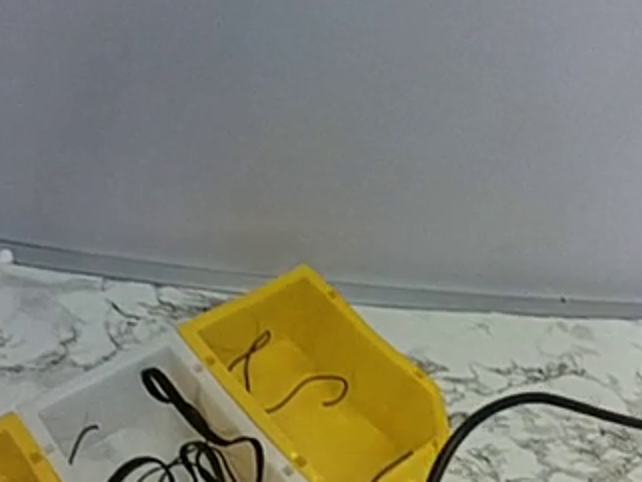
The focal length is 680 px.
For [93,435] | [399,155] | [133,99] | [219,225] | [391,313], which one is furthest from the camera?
[391,313]

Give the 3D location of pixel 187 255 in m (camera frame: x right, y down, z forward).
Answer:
(-0.119, 0.013, 0.594)

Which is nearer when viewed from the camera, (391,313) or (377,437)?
(377,437)

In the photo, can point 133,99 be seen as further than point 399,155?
No

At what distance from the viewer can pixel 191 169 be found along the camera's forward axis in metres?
0.525

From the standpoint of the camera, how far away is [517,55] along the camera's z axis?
46.2cm

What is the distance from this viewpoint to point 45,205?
54.6 centimetres

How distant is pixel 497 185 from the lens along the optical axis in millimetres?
552

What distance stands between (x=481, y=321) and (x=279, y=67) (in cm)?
30.9

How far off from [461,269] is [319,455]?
0.768ft

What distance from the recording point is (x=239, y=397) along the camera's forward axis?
42.1 cm

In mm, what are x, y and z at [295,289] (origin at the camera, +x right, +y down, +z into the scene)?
(-20, 36, 507)

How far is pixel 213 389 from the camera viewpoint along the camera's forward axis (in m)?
0.423

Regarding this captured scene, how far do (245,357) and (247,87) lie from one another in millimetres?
205

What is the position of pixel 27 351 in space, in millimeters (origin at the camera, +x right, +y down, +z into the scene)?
(-230, 88, 491)

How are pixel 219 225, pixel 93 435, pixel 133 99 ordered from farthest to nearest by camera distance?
pixel 219 225 > pixel 133 99 > pixel 93 435

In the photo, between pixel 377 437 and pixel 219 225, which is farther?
pixel 219 225

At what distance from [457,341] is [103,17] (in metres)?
0.400

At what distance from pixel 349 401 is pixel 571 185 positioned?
0.865 feet

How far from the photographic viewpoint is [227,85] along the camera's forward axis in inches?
18.60

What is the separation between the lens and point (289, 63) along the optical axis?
46.2 cm

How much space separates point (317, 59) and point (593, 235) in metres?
0.323

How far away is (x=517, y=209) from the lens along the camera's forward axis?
1.879 ft
